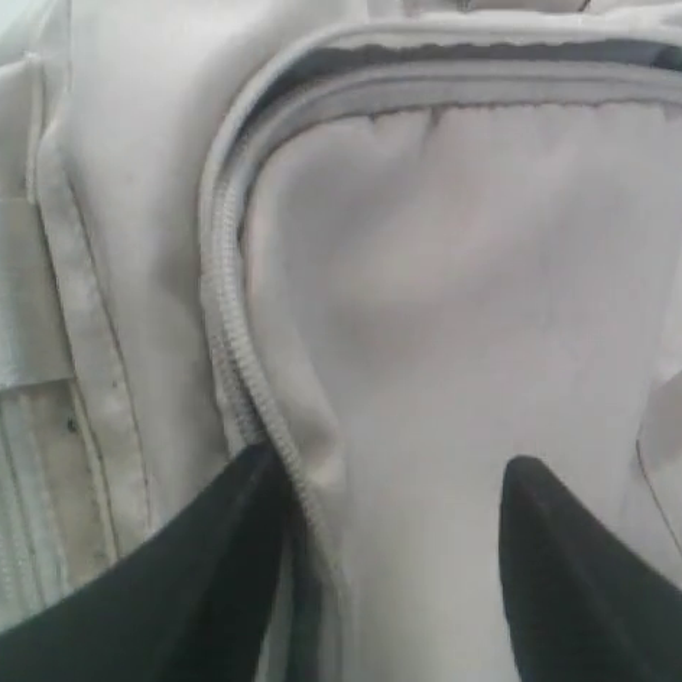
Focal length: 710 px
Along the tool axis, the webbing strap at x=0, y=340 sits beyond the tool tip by 2.2cm.
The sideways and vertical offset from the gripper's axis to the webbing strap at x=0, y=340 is 7.2cm to the left and 2.1cm up.
